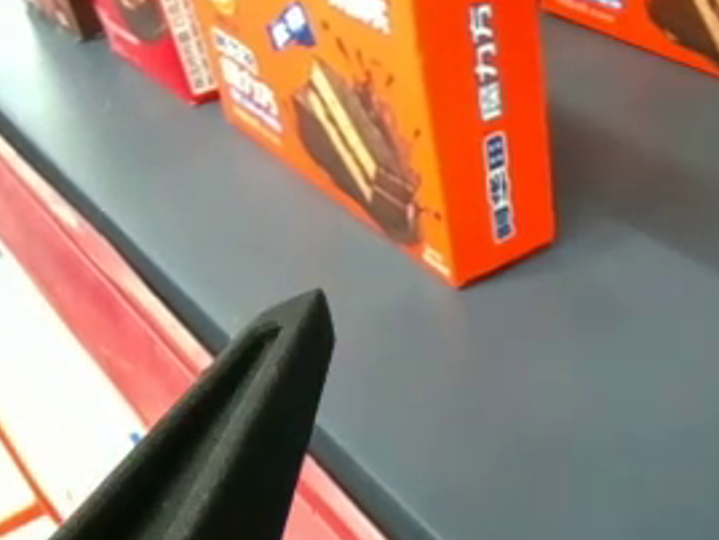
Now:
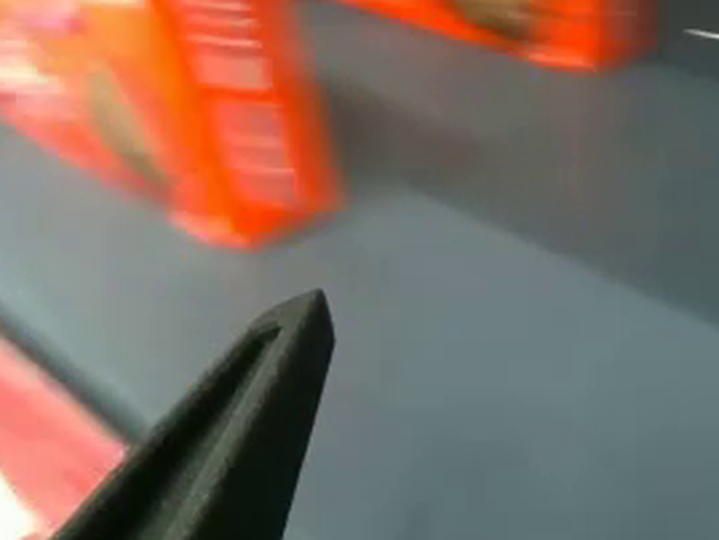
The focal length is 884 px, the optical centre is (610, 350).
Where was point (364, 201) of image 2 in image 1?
[577, 235]
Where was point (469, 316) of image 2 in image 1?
[700, 377]
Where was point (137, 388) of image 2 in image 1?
[356, 431]
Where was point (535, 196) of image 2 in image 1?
out of view
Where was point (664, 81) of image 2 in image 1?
out of view
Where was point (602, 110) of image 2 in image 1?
out of view
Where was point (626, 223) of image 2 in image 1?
out of view
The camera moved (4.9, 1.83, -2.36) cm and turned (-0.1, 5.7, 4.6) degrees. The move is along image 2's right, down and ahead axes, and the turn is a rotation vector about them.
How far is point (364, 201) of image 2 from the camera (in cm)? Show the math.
Match in image 1: (577, 235)
Lens distortion: small
Corrected for the turn = (577, 235) rotated by (0.1, -5.7, -4.6) degrees = (479, 239)
Parallax in x = 479 - 364 = 115 px
Pixels from centre = 479 - 610 = -131 px
Depth = (focal length * move right - pixels from centre * move ahead) / parallax = (884 * 4.9 - (-131) * (-2.36)) / 115 = (4331.6 - 309.16) / 115 = 4022.44 / 115 = 35.0 cm
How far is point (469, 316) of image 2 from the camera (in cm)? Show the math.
Match in image 1: (700, 377)
Lens distortion: small
Corrected for the turn = (700, 377) rotated by (0.1, -5.7, -4.6) degrees = (614, 372)
Parallax in x = 614 - 469 = 145 px
Pixels from centre = 614 - 610 = 4 px
Depth = (focal length * move right - pixels from centre * move ahead) / parallax = (884 * 4.9 - 4 * (-2.36)) / 145 = (4331.6 - (-9.44)) / 145 = 4341.04 / 145 = 29.9 cm
